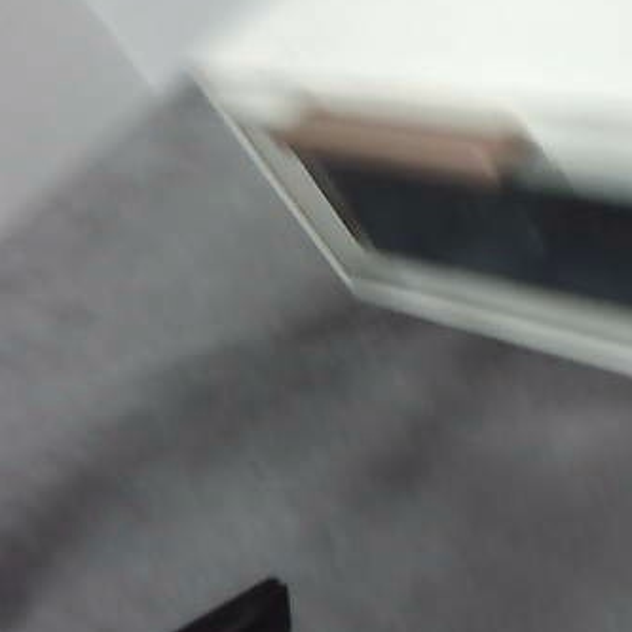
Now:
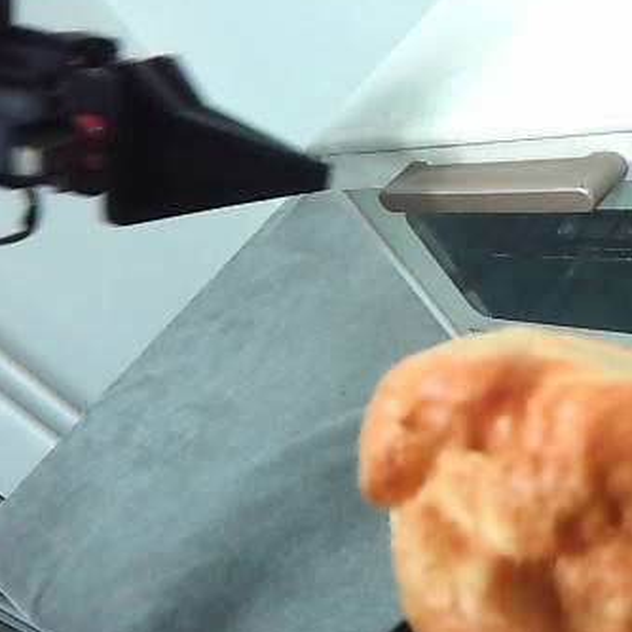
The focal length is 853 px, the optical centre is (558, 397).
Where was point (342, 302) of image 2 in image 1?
[217, 211]
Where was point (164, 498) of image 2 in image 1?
[7, 404]
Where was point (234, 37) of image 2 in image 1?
out of view
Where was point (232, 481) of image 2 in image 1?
[86, 393]
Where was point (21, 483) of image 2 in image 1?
out of view
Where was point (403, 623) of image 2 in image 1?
on the gripper
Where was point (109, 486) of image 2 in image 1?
out of view
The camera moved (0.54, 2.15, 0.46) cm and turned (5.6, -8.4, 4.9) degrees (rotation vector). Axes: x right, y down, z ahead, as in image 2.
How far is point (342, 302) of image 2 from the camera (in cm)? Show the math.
Same point in image 1: (217, 211)
Lens distortion: small
Without the rotation = (217, 211) rotated by (-5.6, 8.4, -4.9) degrees = (349, 326)
Disparity in y = 326 - 302 = 24 px
Pixels from centre = 326 - 397 = -71 px
Depth = (focal length · move down - pixels from centre · move ahead) / disparity = (853 · 2.15 - (-71) · 0.46) / 24 = (1833.95 - (-32.66)) / 24 = 1866.61 / 24 = 77.8 cm
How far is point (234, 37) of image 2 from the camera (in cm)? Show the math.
Same point in image 1: out of view, so can't triangulate
Depth ≈ 118.7 cm
